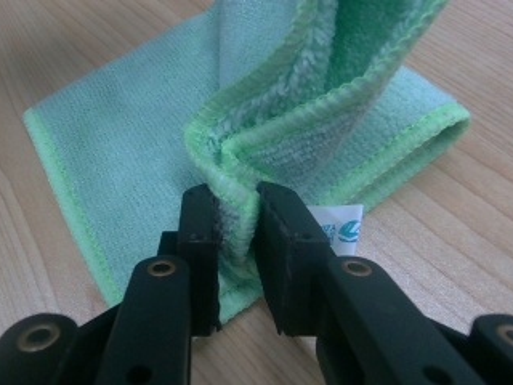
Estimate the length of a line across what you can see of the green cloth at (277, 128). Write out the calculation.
Actual span: about 12.1 cm
Edges: (77, 242), (401, 59)
Span in the image = sqrt((401 - 77)^2 + (242 - 59)^2) = 372 px
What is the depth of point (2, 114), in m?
0.181
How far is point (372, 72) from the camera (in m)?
0.085
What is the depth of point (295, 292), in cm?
7.3
